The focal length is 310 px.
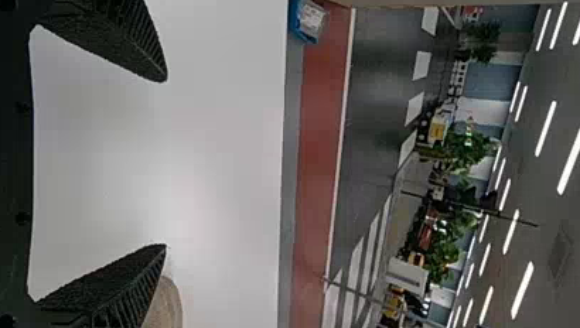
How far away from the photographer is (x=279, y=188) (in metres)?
0.489

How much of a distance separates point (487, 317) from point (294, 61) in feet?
28.774

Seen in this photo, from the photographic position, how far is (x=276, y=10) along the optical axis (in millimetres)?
378

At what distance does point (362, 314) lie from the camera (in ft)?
21.054

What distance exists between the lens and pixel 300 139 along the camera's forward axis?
93.53 inches

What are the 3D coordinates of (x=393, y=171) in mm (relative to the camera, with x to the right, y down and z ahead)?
(2138, 159, 6310)

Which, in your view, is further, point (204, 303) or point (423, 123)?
point (423, 123)

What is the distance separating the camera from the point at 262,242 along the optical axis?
0.480 m

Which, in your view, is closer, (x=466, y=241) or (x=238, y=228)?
(x=238, y=228)

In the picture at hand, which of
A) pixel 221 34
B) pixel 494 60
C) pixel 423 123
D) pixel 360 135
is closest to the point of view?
pixel 221 34

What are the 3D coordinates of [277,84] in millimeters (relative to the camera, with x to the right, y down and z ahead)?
(-17, -109, 419)

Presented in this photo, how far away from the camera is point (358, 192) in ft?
13.961

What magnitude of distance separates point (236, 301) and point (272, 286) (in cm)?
9.7

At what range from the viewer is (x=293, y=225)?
2.613 metres

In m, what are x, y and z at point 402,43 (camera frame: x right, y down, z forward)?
(1.729, -1.866, 4.689)

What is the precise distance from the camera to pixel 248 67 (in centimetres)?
36.1

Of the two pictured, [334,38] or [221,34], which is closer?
[221,34]

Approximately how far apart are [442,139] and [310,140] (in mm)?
6874

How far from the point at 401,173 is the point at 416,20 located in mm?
3066

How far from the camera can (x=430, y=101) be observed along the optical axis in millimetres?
8983

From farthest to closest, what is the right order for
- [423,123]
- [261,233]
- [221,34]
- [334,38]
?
[423,123], [334,38], [261,233], [221,34]

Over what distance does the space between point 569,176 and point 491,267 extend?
15.030 feet

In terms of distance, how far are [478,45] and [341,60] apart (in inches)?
484.28
